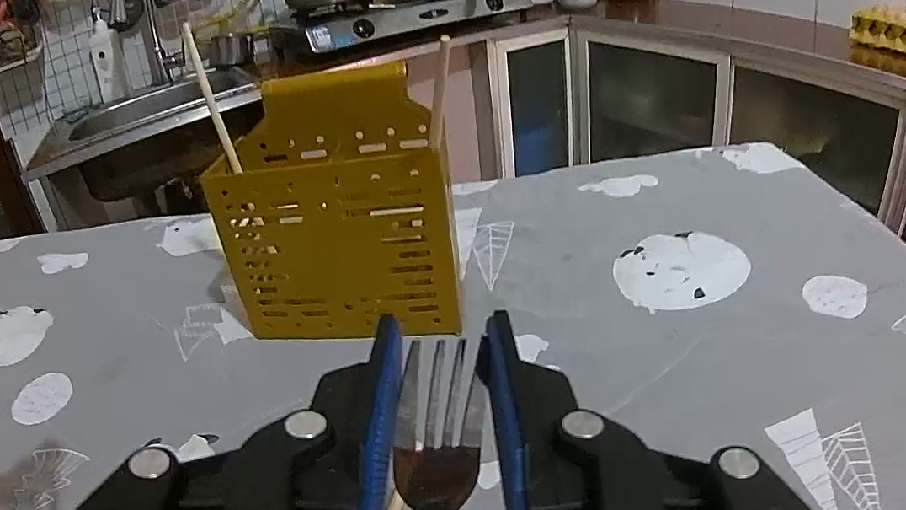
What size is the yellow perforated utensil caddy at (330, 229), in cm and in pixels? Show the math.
True span ≈ 18.4 cm
Edge pixels: (314, 73), (342, 338)
Span in pixels = √((342 - 314)² + (338 - 73)²) = 266 px
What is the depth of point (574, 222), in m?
0.434
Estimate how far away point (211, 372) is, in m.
0.319
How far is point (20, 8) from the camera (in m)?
1.017
